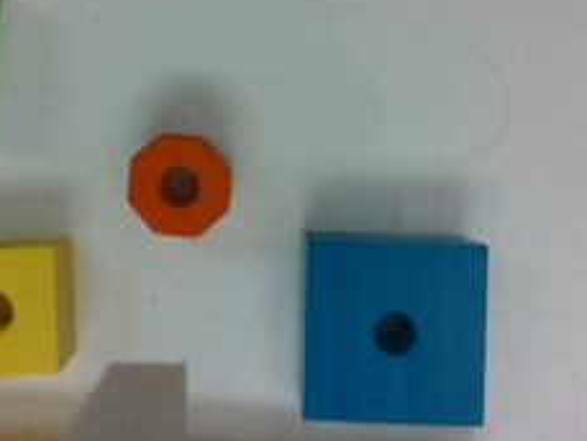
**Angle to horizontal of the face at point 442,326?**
Approximately 1°.

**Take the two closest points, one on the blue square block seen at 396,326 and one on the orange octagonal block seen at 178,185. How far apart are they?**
Approximately 3 cm.

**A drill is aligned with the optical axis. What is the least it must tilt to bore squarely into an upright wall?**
Approximately 84°.

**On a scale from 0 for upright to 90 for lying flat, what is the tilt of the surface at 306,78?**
Approximately 90°.

